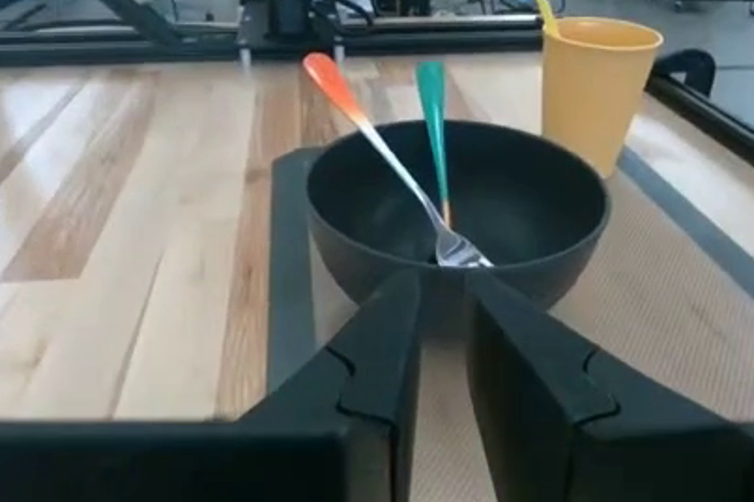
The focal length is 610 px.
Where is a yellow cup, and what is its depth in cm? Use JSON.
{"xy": [597, 59], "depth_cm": 39.2}
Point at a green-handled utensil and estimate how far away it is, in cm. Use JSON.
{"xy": [431, 73], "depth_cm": 36.2}
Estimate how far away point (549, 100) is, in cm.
43.5
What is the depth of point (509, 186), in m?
0.348
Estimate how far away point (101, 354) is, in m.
0.290
